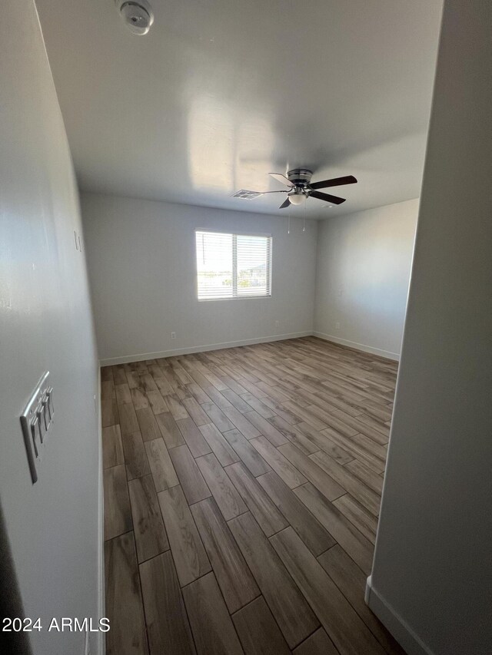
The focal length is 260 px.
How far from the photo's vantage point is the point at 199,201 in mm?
4020

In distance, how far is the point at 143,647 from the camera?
3.37 feet

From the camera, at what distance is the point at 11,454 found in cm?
40

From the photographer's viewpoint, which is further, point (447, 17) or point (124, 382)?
point (124, 382)

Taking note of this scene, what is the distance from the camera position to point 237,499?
169 centimetres

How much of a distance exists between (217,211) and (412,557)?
15.3ft

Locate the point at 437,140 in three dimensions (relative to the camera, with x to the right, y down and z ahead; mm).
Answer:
(571, -559, 771)

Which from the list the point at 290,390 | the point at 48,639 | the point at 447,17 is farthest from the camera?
the point at 290,390

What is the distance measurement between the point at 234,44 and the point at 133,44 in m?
0.49

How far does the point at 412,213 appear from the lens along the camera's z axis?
397 centimetres

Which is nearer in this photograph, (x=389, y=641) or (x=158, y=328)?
(x=389, y=641)

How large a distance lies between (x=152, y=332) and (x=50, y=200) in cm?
341

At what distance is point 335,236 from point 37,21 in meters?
5.01

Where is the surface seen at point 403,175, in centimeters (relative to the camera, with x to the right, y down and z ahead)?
(178, -173, 292)

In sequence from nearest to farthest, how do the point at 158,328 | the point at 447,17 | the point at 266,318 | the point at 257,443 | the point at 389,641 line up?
the point at 447,17 → the point at 389,641 → the point at 257,443 → the point at 158,328 → the point at 266,318

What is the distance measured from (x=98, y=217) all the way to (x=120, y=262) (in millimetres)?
658

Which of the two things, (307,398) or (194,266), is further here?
(194,266)

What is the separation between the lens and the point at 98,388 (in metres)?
2.87

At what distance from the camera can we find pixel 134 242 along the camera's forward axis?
3963 mm

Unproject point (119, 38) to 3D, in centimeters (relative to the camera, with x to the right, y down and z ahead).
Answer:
(-60, -138, 123)

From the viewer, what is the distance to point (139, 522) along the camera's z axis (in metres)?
1.54

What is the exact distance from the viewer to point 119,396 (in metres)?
3.06

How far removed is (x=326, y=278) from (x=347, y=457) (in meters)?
4.23
